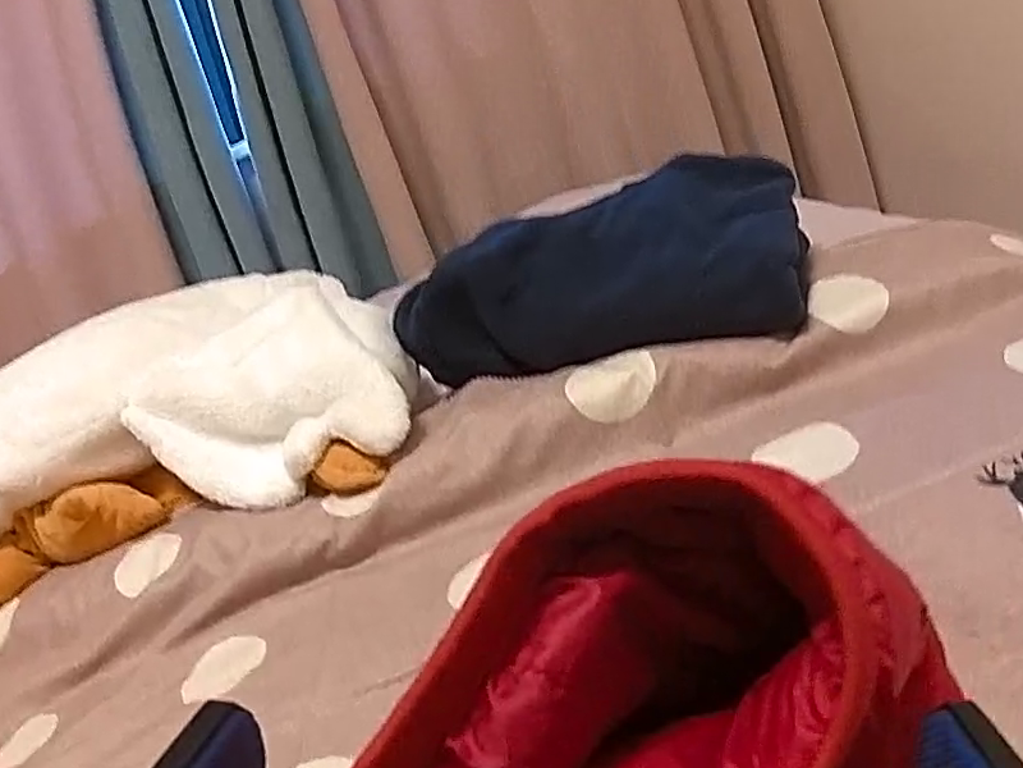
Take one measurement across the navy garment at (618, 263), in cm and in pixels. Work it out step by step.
Real span ≈ 31.1 cm
Edges: (404, 296), (803, 235)
Span in the image = √((803 − 404)² + (296 − 235)²) = 404 px
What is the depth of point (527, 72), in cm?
116.1
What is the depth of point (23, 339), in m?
1.124
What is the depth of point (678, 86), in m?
1.215
